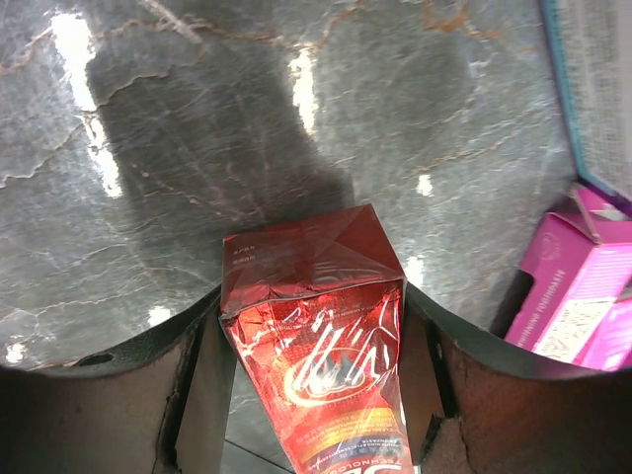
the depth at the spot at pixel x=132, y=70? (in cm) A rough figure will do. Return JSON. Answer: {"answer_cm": 11}
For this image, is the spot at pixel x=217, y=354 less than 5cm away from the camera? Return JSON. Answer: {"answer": false}
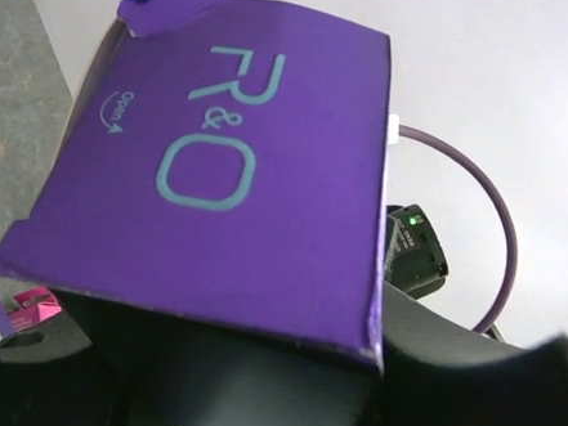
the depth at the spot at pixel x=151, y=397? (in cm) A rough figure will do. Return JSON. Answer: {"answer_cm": 9}
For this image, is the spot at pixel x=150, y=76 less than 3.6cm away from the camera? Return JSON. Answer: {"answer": false}
